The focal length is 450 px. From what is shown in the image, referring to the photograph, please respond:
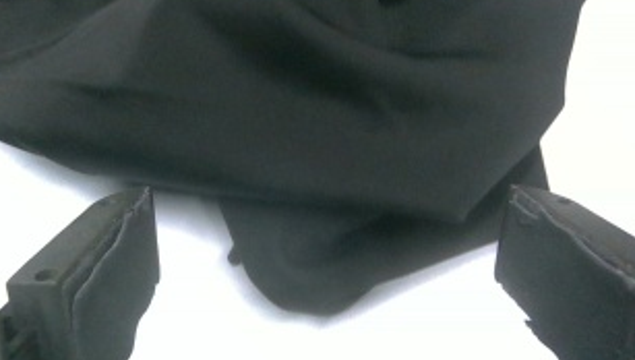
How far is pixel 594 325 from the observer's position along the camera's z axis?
0.235 feet

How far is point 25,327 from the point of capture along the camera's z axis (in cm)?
6.0

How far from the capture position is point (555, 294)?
3.14 inches

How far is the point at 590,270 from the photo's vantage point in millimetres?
72

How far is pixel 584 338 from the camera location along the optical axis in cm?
7.4
